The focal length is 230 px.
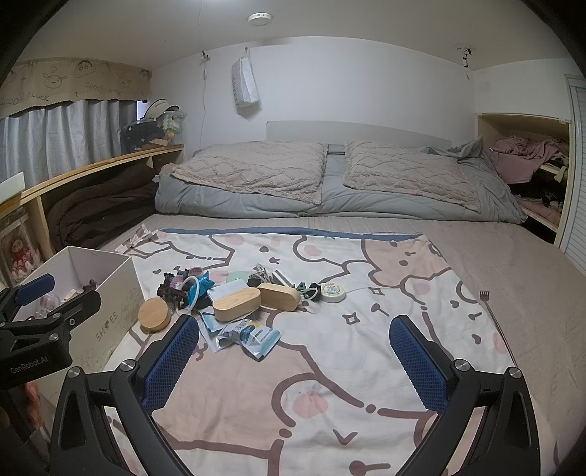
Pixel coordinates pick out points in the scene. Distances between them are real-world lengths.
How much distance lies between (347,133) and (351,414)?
1.282m

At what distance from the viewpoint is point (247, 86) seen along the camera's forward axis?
96.0 centimetres

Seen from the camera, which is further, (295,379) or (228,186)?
(228,186)

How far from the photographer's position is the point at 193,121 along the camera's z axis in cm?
114.3

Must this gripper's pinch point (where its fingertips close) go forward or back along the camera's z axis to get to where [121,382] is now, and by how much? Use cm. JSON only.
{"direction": "back", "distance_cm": 7.8}

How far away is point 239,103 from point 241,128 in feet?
0.554

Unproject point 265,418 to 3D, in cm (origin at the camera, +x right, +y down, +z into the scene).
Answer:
(-3.4, 19.5, 21.1)

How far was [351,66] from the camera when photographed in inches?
36.78

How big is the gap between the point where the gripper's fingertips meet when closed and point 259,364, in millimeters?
209

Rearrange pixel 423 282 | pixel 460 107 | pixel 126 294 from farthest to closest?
pixel 460 107 > pixel 423 282 > pixel 126 294

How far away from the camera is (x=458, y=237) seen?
2.182 ft

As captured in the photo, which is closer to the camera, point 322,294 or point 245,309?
point 245,309

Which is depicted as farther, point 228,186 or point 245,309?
point 228,186

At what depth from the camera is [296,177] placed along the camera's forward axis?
91.0cm

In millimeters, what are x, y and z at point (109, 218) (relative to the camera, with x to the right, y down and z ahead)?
(-694, -127, 631)

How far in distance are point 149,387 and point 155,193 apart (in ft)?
3.458

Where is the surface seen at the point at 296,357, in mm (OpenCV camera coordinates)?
(2, 152, 301)

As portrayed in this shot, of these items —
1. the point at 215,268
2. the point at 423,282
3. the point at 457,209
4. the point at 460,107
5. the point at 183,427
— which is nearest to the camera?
the point at 183,427

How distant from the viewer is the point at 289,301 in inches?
15.50

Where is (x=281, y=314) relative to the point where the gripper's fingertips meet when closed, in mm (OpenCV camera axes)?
(-25, 73, 261)

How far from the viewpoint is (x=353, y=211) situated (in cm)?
89.6

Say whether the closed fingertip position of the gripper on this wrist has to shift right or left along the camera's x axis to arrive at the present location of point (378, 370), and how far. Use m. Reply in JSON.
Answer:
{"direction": "right", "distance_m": 0.114}

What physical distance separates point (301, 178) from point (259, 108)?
60.2 cm

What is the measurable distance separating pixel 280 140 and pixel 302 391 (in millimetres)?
1202

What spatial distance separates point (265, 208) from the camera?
892 mm

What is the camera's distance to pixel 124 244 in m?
0.567

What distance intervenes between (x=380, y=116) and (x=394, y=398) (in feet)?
4.390
